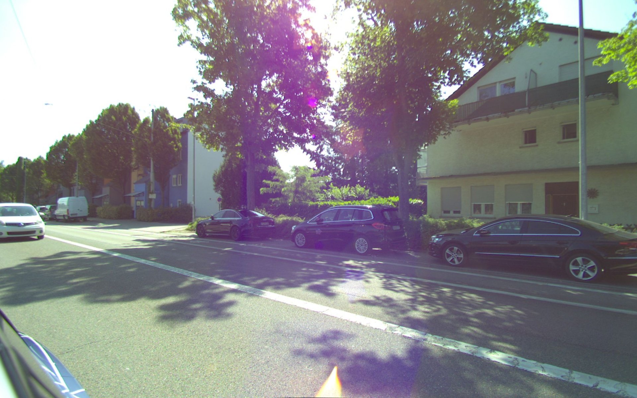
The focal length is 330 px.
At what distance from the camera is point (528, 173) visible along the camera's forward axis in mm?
15766

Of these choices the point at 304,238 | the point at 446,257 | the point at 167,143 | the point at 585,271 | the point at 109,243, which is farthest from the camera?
the point at 167,143

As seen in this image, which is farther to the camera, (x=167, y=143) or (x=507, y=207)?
(x=167, y=143)

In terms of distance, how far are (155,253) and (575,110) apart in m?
18.3

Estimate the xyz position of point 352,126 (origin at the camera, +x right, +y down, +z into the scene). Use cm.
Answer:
(156, -276, 1319)

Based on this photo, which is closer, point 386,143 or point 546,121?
point 386,143

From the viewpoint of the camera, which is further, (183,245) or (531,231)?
(183,245)

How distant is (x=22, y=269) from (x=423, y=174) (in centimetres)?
2082

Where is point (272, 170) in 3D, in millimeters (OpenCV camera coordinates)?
(-3000, -1900, 24083)

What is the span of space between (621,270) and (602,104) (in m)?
11.3

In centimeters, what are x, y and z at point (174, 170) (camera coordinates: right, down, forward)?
(-1537, -290, 3648)

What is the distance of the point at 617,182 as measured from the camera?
1403 centimetres

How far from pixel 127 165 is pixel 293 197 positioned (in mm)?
24154

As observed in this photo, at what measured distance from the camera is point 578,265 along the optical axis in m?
7.16

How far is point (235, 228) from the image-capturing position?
15189 millimetres

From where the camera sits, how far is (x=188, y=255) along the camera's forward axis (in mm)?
10037

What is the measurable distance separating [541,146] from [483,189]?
133 inches

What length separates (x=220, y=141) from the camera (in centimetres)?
1942

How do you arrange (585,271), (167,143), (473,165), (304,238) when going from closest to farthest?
(585,271) < (304,238) < (473,165) < (167,143)

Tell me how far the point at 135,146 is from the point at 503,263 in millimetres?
33135

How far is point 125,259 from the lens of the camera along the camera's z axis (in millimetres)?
8886

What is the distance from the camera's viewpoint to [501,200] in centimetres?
1744

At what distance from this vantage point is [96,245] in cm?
1242
